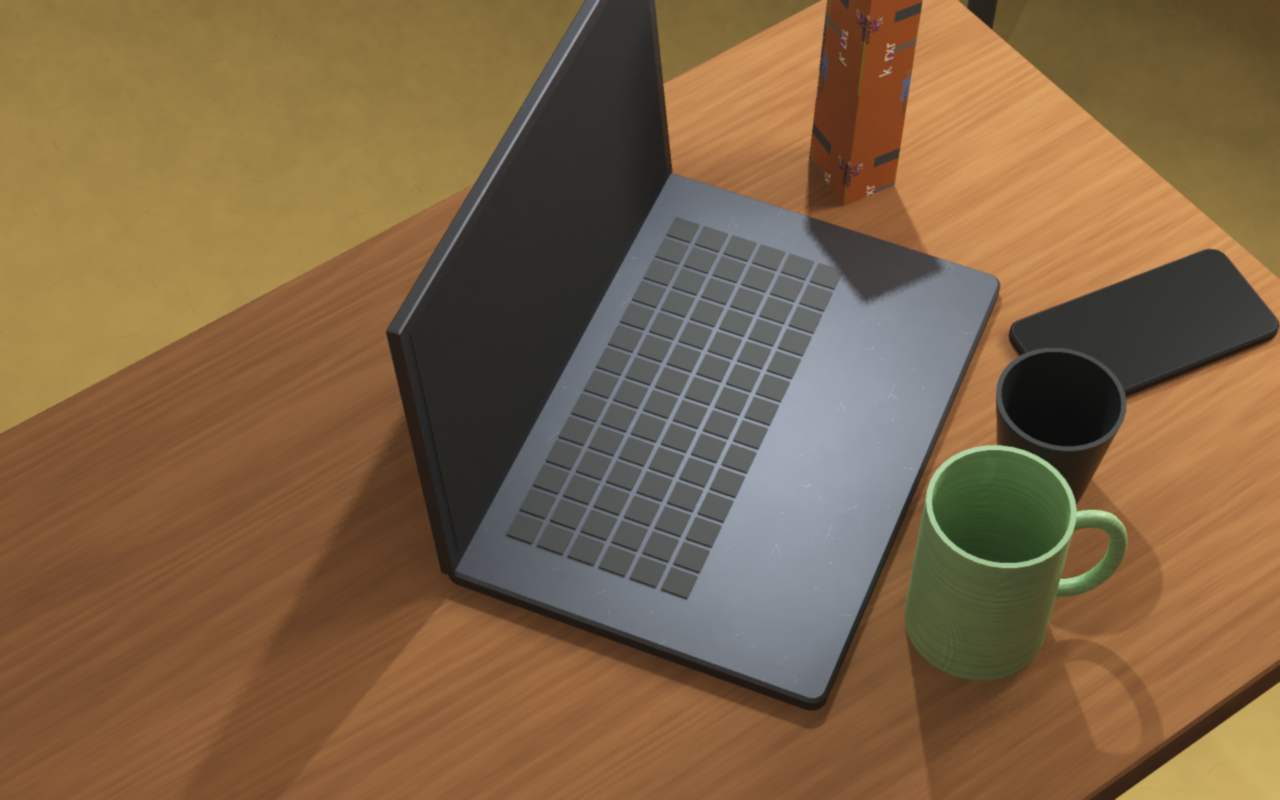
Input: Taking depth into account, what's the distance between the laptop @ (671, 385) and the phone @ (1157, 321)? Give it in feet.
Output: 1.0 ft
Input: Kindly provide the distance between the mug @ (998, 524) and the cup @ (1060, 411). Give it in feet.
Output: 0.3 ft
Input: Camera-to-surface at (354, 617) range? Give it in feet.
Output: 5.0 ft
